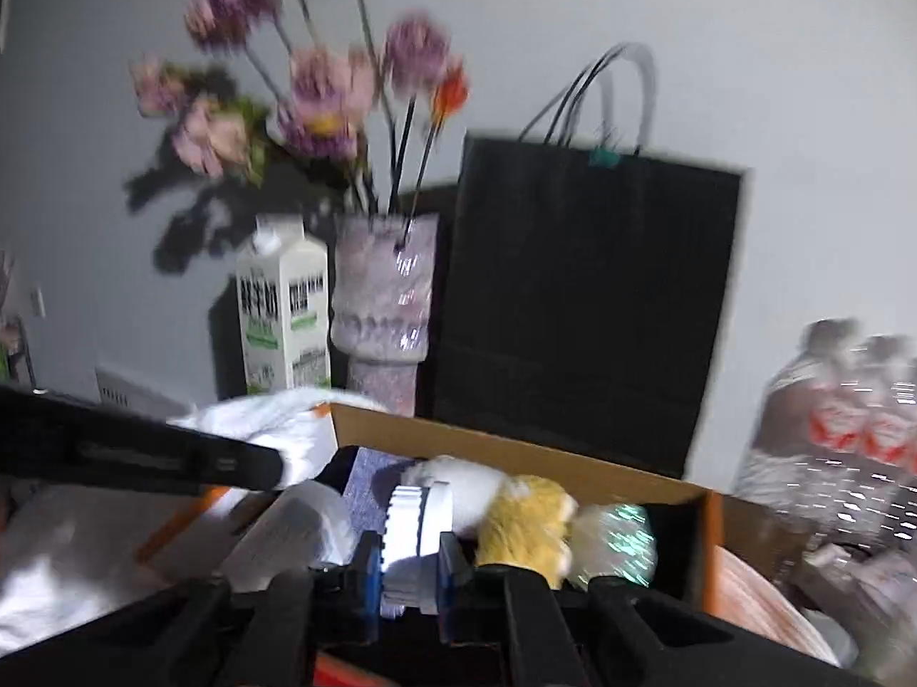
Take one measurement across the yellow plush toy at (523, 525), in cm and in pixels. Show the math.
True size ≈ 5.2 cm
Opposite edges: (486, 514), (565, 538)
Size in the image = √((565 - 486)² + (538 - 514)²) = 83 px
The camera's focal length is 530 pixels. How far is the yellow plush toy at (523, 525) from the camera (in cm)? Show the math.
Distance = focal length × true size / size in the image = 530 × 5.2 / 83 = 33.2 cm
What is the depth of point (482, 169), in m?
0.420
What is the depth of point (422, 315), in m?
0.514
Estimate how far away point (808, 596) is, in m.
0.347
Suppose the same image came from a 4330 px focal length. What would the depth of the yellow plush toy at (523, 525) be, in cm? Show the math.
Distance = focal length × true size / size in the image = 4330 × 5.2 / 83 = 271.3 cm
